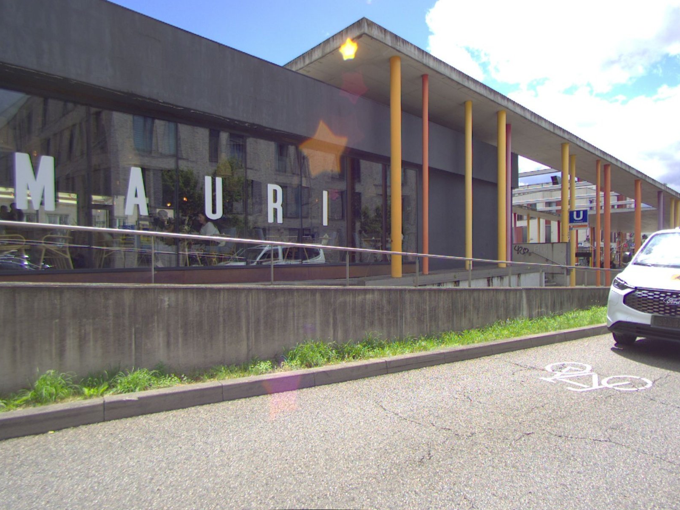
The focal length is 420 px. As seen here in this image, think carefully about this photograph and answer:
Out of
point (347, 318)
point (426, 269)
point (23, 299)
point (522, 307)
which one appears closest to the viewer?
point (23, 299)

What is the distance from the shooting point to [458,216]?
15.2 meters

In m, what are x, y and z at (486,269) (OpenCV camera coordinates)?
(4.84, 0.46, 14.08)

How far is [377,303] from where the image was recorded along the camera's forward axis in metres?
6.12

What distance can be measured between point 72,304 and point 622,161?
28.3 m

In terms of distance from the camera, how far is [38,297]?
3.82 meters

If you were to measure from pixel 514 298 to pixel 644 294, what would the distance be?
2.35m

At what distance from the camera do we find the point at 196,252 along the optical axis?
28.8 ft

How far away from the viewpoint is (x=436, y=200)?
46.8 ft

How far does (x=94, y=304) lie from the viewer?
13.3ft

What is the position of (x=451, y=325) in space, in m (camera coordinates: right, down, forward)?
(1.90, 1.17, 7.26)

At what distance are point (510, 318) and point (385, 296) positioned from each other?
117 inches

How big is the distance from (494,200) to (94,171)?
13.3 meters

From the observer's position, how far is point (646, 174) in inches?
1107

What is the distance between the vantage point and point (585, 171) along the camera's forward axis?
84.6 ft

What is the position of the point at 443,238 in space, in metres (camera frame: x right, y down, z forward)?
(3.56, -0.54, 14.60)

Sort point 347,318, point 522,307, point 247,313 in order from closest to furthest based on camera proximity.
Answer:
point 247,313
point 347,318
point 522,307

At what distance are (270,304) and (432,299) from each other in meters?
2.95

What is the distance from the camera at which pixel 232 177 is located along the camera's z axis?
11.5 metres

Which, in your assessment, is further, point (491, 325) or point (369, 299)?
point (491, 325)

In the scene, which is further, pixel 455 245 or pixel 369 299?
pixel 455 245

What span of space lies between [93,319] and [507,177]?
15.7m
